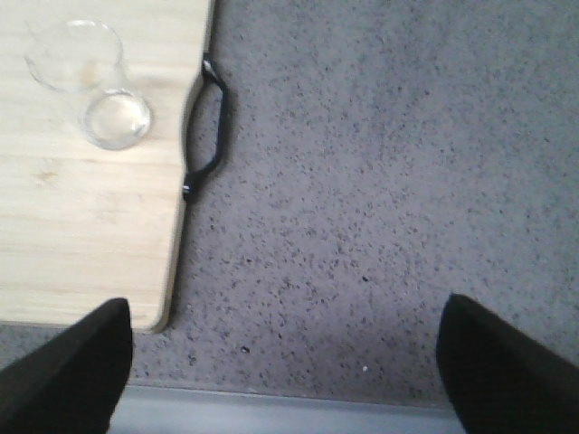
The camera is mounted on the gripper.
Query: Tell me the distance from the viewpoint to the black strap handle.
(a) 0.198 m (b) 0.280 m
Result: (b)
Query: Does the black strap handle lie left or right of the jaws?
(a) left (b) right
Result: (a)
